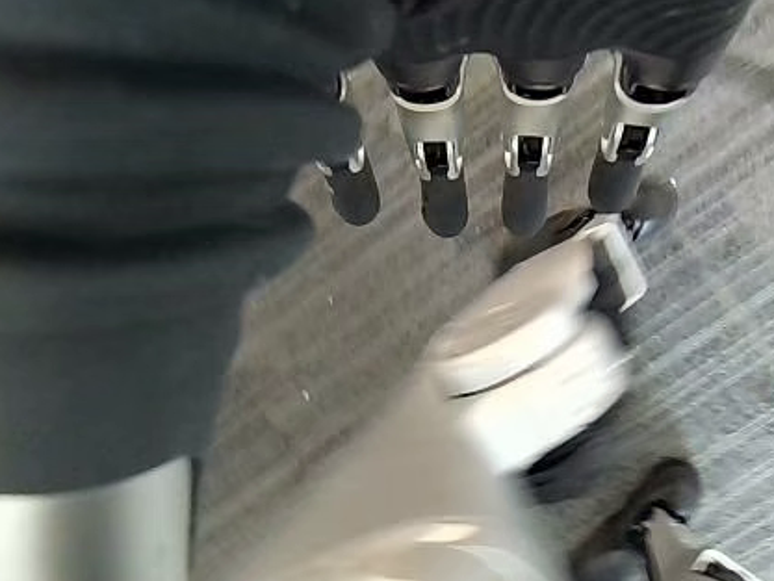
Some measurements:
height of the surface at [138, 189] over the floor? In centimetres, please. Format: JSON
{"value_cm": 58.2}
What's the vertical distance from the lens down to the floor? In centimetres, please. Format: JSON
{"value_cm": 63.7}
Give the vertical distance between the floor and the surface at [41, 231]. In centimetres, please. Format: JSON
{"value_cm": 58.6}
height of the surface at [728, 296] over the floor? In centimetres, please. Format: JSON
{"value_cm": 0.0}
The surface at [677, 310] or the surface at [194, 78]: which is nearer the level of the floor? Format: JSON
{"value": "surface at [677, 310]"}
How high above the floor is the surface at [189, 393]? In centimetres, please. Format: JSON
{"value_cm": 56.9}
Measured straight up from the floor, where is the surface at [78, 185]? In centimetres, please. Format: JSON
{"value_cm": 58.6}
